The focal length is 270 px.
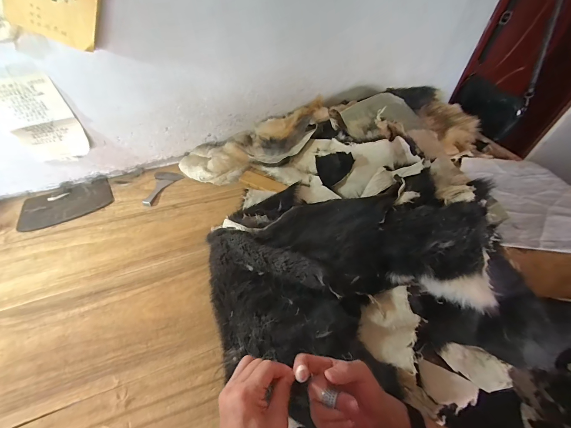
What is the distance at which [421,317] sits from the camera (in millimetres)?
455

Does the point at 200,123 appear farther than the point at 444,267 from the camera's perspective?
Yes

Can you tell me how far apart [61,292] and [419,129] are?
95.4cm

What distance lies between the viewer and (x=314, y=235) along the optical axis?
49.5 cm

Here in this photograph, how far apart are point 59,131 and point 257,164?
0.489 m

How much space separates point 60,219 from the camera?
26.82 inches

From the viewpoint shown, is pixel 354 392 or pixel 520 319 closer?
pixel 354 392

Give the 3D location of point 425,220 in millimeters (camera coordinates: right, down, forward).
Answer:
(245, 12, 467)

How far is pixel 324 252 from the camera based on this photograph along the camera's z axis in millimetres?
487

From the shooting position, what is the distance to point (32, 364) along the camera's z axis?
1.537ft

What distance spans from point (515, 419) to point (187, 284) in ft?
4.929

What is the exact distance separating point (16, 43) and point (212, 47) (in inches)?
14.65

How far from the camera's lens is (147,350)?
48.6 cm

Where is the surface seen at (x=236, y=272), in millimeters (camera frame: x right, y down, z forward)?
(-89, 108, 488)

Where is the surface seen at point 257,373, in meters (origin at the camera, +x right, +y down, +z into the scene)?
(-0.032, 0.180, 0.301)

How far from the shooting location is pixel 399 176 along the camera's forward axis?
62.6 cm

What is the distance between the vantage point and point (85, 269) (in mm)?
597

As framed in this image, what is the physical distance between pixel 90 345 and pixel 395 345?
0.548 meters

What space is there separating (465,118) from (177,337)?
0.993 m

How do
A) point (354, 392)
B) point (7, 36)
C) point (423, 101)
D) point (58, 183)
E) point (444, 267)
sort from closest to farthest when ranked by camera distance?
point (354, 392) < point (444, 267) < point (7, 36) < point (58, 183) < point (423, 101)

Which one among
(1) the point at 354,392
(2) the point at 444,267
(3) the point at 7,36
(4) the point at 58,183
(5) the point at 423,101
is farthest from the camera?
(5) the point at 423,101

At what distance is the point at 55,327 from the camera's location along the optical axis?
0.509 m

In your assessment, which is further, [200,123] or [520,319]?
[200,123]
